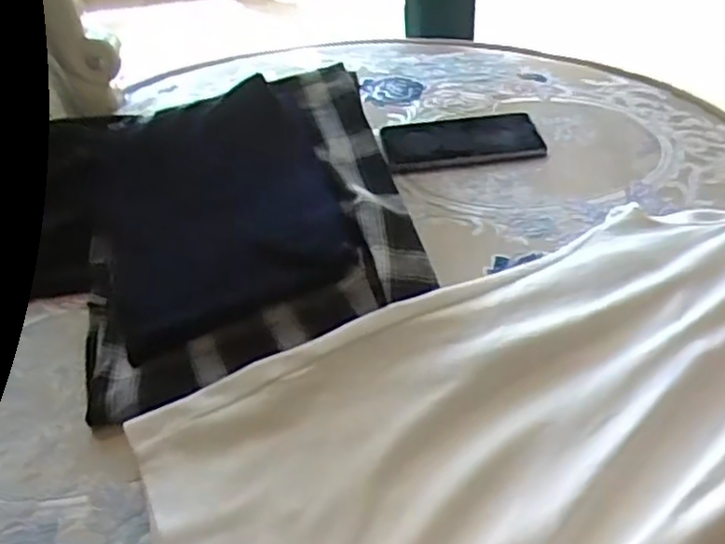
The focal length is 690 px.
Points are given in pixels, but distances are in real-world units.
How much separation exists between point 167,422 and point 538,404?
0.792 feet

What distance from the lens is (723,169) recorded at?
0.67 metres

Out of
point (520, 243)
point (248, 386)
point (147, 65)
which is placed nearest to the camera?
point (248, 386)

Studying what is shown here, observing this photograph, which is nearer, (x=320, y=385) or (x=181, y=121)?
(x=320, y=385)

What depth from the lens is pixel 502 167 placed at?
0.67 meters

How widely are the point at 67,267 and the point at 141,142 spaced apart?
0.414 ft

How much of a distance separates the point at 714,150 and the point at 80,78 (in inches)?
28.56

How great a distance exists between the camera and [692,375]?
0.46 m

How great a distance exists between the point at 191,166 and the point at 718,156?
1.688 ft

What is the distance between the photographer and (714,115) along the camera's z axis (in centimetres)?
77.9

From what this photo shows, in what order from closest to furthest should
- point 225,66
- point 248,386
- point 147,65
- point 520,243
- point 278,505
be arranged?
point 278,505, point 248,386, point 520,243, point 225,66, point 147,65

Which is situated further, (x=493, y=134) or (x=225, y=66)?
(x=225, y=66)

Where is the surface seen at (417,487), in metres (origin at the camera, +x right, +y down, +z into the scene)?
(0.034, 0.132, 0.422)

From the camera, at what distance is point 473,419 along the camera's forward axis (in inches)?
17.59

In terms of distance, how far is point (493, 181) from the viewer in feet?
2.16

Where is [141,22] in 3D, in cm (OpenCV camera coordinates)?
(-63.0, -71.0, 196.9)

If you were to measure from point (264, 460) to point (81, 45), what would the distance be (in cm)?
62.4

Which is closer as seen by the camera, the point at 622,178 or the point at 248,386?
the point at 248,386

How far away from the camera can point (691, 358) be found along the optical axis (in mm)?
468

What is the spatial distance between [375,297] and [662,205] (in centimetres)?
29.5

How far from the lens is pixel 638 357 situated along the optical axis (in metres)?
0.47

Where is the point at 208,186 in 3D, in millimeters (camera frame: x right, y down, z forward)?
(-127, -70, 570)

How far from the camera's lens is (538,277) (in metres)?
0.52
